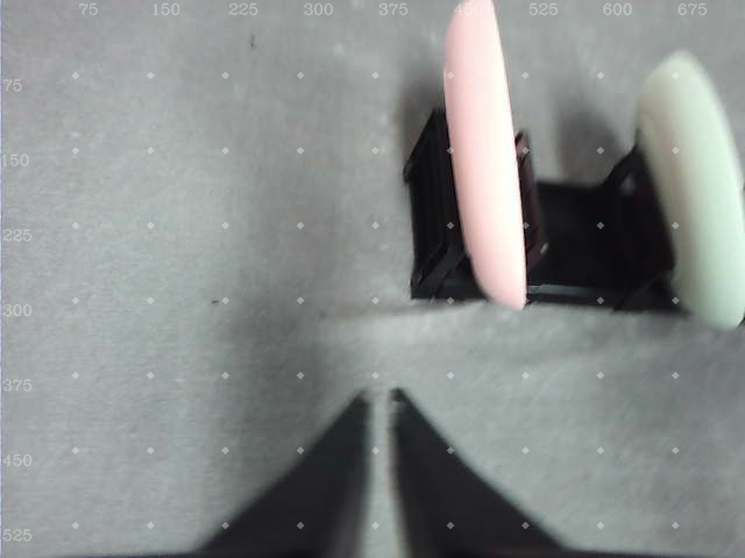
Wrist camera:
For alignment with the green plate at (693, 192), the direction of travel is right.
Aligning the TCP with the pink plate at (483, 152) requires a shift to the right.
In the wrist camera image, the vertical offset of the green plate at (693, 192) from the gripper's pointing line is 1 cm up.
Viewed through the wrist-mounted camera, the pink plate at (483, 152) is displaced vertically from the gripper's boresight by 4 cm up.
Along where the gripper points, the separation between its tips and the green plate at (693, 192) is 21 cm.
